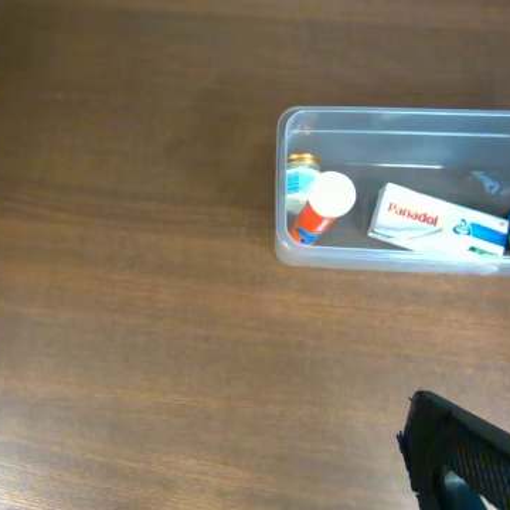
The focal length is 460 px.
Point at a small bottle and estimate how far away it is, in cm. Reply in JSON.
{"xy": [332, 193], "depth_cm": 34.1}
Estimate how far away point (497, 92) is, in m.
0.505
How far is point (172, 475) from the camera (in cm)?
43.0
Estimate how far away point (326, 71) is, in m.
0.522
